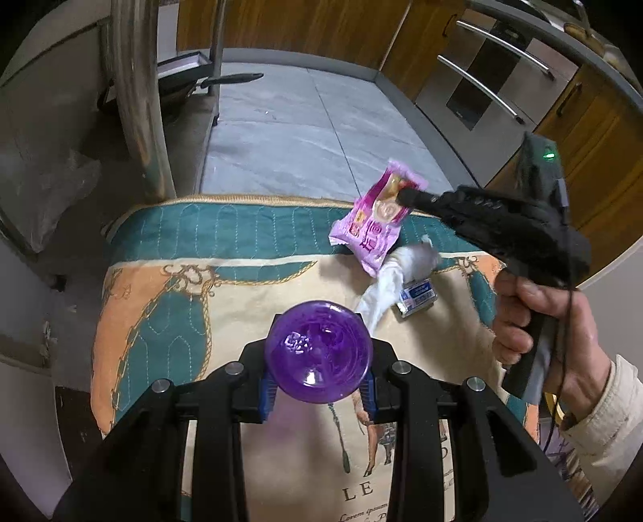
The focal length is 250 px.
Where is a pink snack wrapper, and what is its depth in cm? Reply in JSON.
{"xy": [369, 231], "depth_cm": 22.2}
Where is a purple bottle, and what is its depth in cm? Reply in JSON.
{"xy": [304, 363], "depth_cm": 7.8}
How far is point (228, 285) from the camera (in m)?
0.199
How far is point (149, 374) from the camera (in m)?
0.144
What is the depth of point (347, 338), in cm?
8.2
